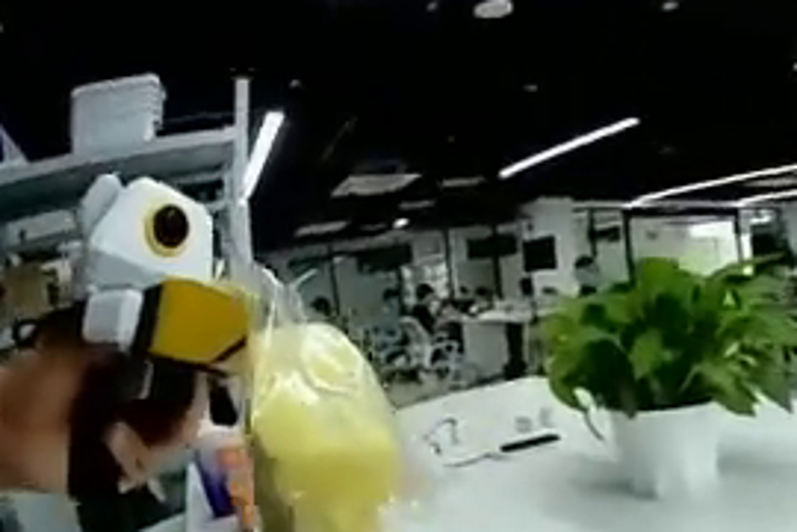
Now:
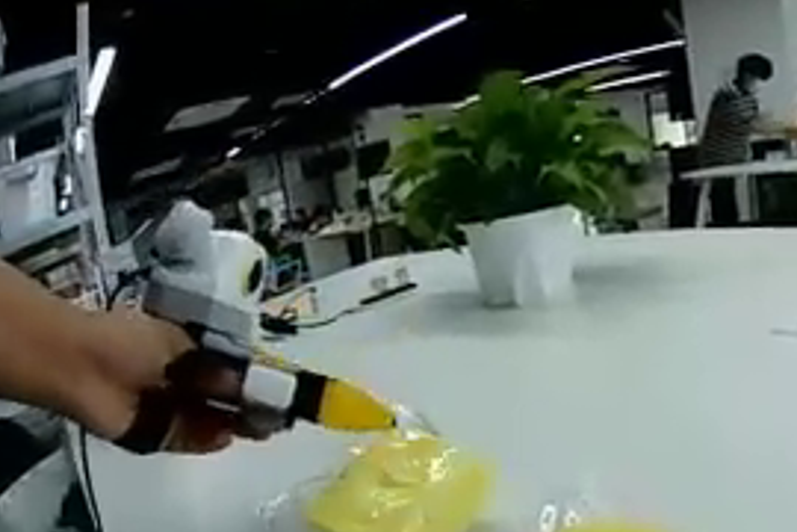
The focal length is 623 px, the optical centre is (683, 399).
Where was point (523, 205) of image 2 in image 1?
[669, 401]
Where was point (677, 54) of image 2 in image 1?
out of view
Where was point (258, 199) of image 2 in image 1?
[422, 268]
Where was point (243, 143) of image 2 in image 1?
[411, 215]
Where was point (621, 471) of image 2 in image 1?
out of view
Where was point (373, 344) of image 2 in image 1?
[505, 514]
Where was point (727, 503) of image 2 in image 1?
out of view
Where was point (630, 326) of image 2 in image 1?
out of view
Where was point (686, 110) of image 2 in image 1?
out of view
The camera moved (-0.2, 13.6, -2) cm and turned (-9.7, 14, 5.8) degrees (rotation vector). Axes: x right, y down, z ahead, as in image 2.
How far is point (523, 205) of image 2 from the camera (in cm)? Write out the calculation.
Match in image 1: (669, 401)
Lens distortion: too large to triangulate
Depth by eye: about 78.1 cm
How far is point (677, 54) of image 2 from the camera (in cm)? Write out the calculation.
Match in image 1: out of view, so can't triangulate
Depth by eye: about 547.9 cm
